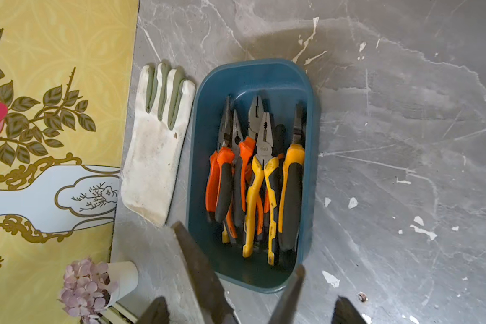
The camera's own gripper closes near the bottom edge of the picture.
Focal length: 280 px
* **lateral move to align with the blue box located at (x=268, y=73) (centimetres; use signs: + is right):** 3
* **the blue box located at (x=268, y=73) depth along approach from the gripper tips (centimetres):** 29
